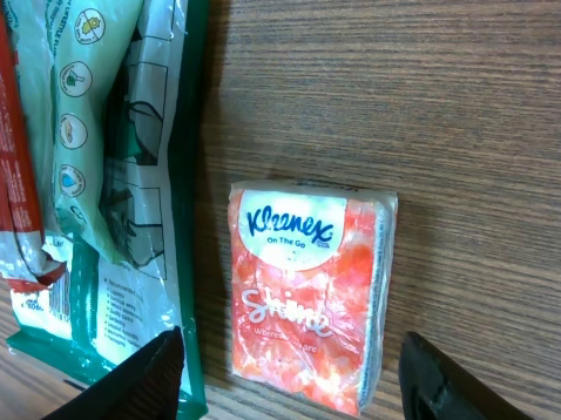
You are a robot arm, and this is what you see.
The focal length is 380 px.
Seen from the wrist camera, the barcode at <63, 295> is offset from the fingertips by 12.1 centimetres to the left.
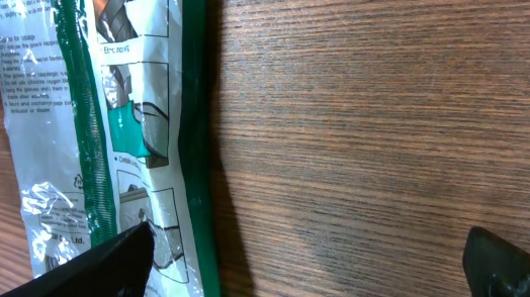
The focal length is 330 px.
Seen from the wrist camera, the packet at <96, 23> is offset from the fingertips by 8.9 centimetres to the left.
